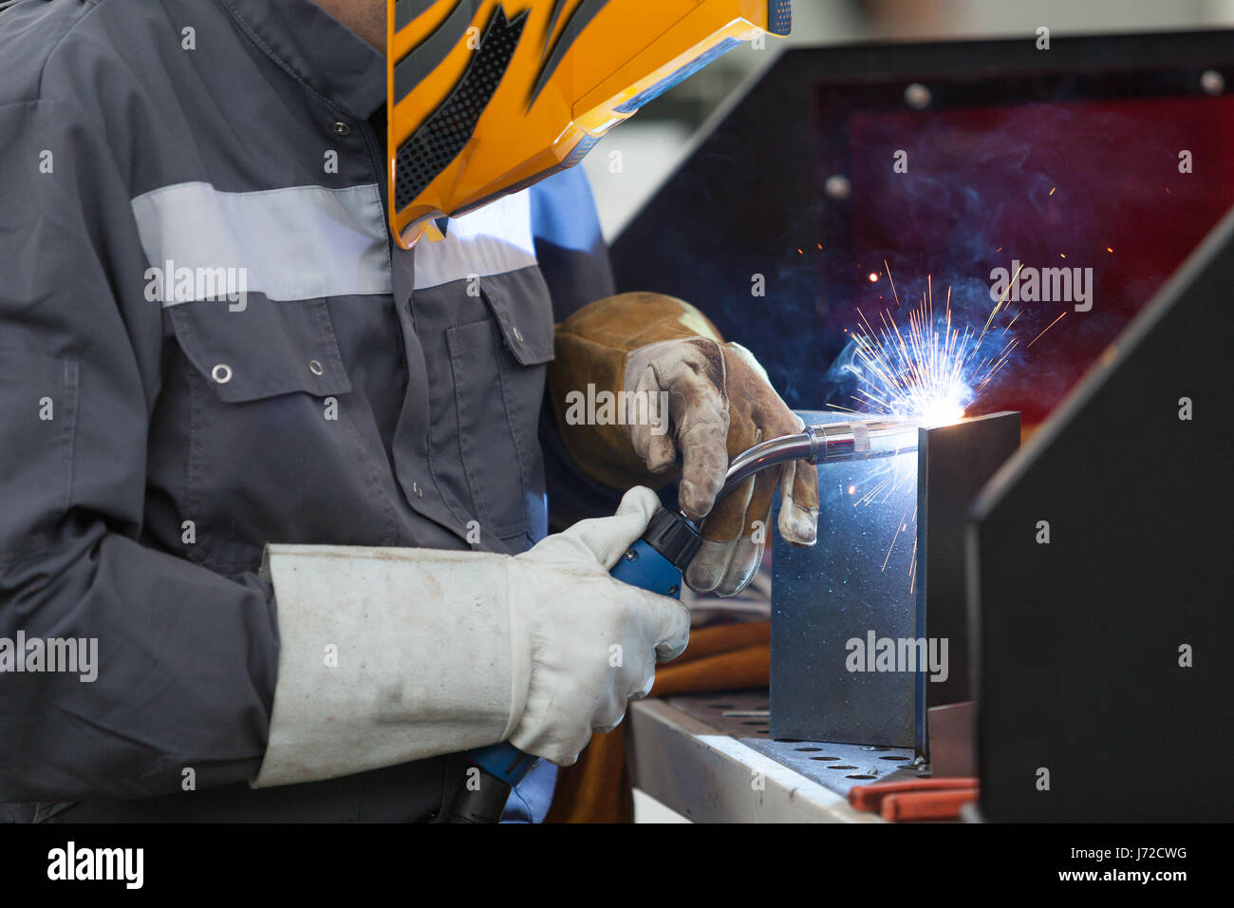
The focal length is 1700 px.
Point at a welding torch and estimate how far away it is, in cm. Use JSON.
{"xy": [674, 559], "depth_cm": 107.0}
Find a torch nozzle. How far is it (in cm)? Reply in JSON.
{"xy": [828, 446], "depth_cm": 109.9}
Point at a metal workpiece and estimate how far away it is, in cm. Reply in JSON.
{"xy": [881, 582], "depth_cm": 109.0}
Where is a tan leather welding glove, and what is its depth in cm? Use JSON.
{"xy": [695, 424], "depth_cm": 110.0}
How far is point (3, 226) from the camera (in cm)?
94.1
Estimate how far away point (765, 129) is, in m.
1.54
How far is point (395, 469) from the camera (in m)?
1.07
